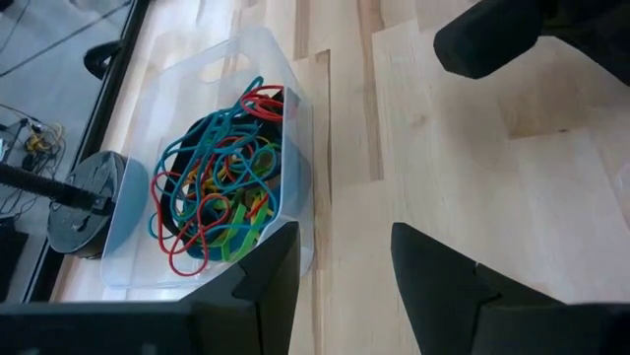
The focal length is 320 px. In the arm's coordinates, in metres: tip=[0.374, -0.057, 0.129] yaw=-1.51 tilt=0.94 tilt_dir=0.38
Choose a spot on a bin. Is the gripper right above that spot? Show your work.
Bin: pixel (250, 49)
Where the gripper would land: (406, 297)
Gap right in the image: about -0.143 m
Gap up in the image: about 0.290 m
Image right, in the arm's axes = (cos(yaw), sin(yaw)) = (cos(-1.51), sin(-1.51)) = (0.061, -0.998)
Image up, in the arm's axes = (-sin(yaw), cos(yaw)) = (0.998, 0.061)
Move = gap right * image right + gap up * image up = -0.143 * (0.061, -0.998) + 0.290 * (0.998, 0.061) = (0.281, 0.160) m
Target = tip + move = (0.374, -0.057) + (0.281, 0.160) = (0.655, 0.103) m
Distance to move = sqrt(0.281^2 + 0.160^2) = 0.323 m
Lined up (within 0.02 m)? 0.323 >= 0.02, so no
